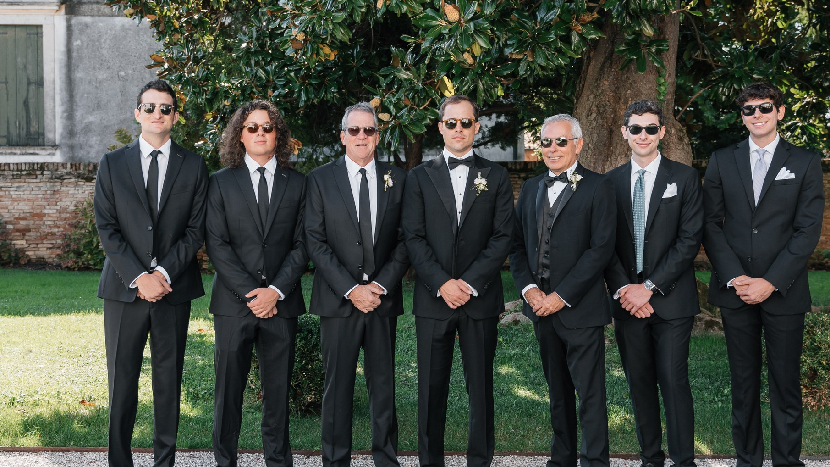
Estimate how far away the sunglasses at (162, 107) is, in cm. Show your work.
Edge pixels: (138, 107), (175, 110)
Physical size ≈ 16.5 cm
Size in the image = √((175 - 138)² + (110 - 107)²) = 37 px
Focal length ≈ 1040 px
Depth = focal length × physical size / size in the image = 1040 × 16.5 / 37 = 463.8 cm
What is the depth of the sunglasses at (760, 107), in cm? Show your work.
Edge pixels: (740, 111), (775, 107)
Physical size ≈ 16.1 cm
Size in the image = √((775 - 740)² + (111 - 107)²) = 35 px
Depth = focal length × physical size / size in the image = 1040 × 16.1 / 35 = 478.4 cm
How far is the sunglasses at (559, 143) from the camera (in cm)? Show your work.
Edge pixels: (538, 141), (576, 140)
Physical size ≈ 17.1 cm
Size in the image = √((576 - 538)² + (141 - 140)²) = 38 px
Depth = focal length × physical size / size in the image = 1040 × 17.1 / 38 = 468.0 cm
